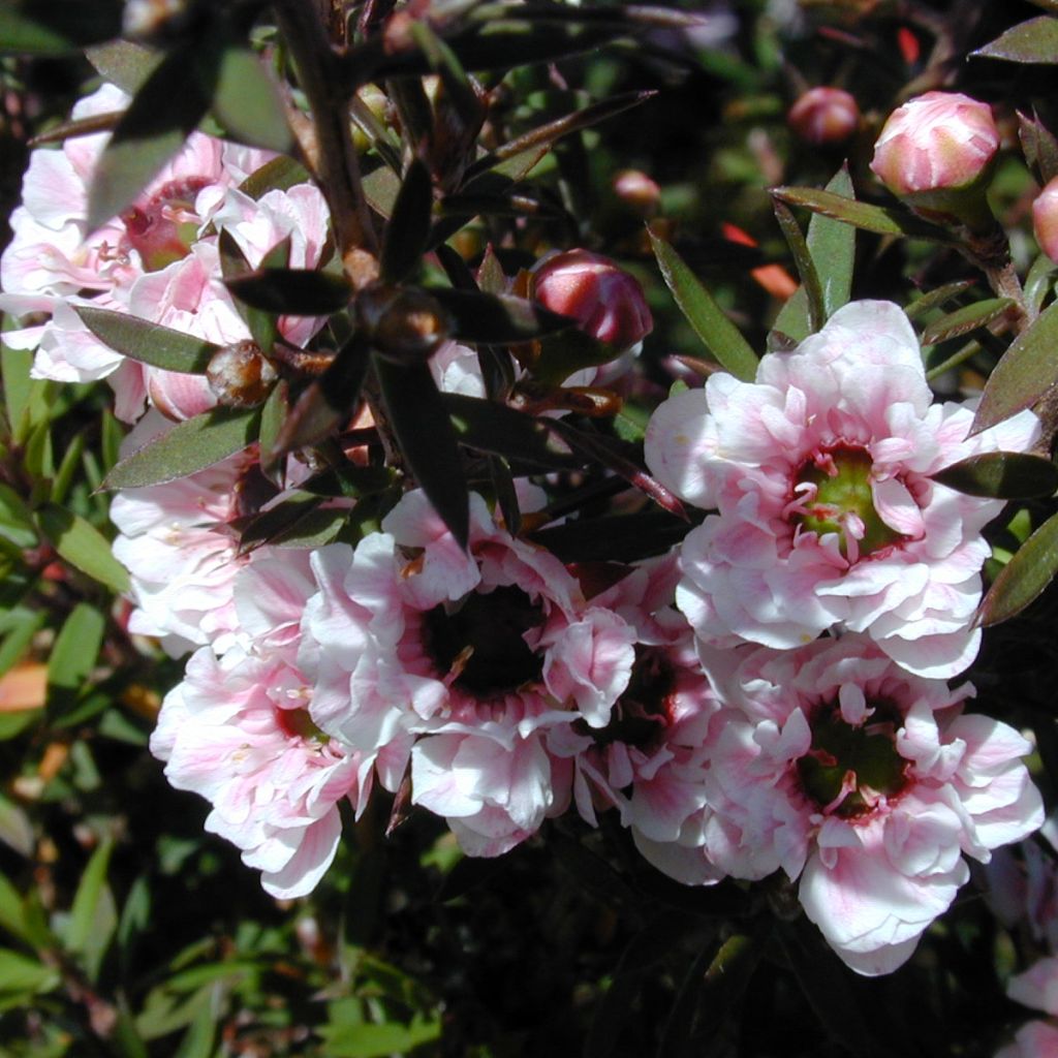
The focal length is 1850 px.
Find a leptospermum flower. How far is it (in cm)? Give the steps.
Pixel: (833, 498)
Edges: (728, 375), (963, 666)
Span in the image = sqrt((963 - 728)^2 + (666 - 375)^2) = 374 px
True span: about 2.0 cm
Depth = focal length * true span / span in the image = 1850 * 2.0 / 374 = 9.9 cm
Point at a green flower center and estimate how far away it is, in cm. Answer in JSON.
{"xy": [486, 641], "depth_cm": 10.2}
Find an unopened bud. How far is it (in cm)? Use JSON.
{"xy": [938, 155], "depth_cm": 10.2}
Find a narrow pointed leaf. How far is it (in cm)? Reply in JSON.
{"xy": [427, 439], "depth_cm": 8.8}
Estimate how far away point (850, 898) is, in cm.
10.1
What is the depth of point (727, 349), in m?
0.108
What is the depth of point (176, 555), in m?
0.112
